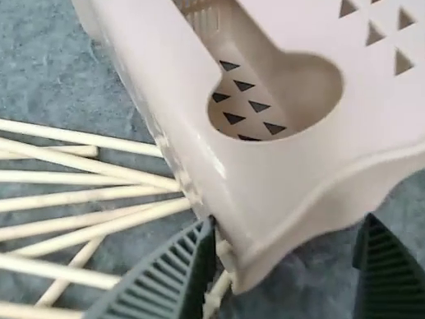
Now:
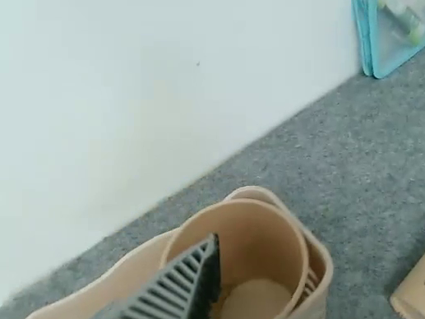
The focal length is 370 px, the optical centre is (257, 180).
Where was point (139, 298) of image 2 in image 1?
on the gripper
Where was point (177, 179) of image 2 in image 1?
out of view
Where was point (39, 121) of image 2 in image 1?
out of view
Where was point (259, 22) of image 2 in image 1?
out of view
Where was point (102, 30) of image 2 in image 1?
out of view
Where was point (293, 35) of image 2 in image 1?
out of view
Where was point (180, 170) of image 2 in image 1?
out of view
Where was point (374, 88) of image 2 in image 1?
out of view
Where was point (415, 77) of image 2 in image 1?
out of view
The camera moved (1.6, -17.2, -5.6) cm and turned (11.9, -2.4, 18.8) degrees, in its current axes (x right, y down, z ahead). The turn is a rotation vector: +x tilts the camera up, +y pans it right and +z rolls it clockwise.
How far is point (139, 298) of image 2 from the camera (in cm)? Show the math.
Match in image 1: it moves with the camera, so can't triangulate
Depth by eye ≈ 9.2 cm
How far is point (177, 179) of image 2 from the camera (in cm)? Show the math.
Match in image 1: out of view, so can't triangulate
Depth by eye ≈ 42.4 cm
